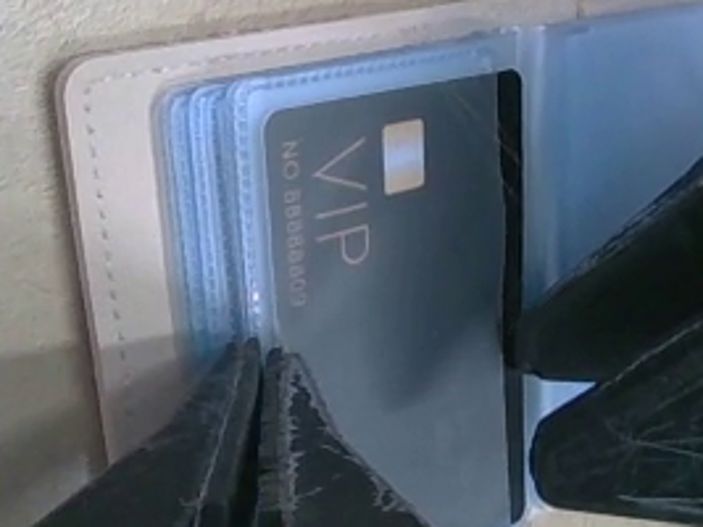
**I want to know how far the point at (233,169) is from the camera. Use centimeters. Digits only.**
14.8

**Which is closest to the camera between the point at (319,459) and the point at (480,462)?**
point at (319,459)

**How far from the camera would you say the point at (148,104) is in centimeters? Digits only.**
14.2

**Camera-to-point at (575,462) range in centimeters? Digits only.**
15.2

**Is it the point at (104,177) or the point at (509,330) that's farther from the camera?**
point at (509,330)

